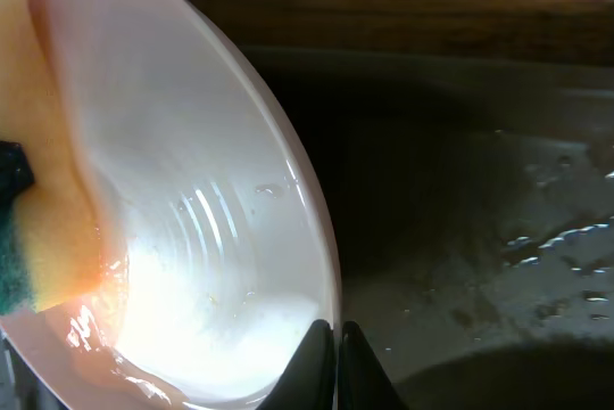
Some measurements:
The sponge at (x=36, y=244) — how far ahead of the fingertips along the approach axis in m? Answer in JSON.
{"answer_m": 0.048}
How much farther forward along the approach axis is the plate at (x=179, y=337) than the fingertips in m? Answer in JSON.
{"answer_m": 0.042}
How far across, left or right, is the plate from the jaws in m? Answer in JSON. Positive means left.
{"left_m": 0.063}
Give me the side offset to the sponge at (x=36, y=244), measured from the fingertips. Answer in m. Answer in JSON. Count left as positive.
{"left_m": 0.114}
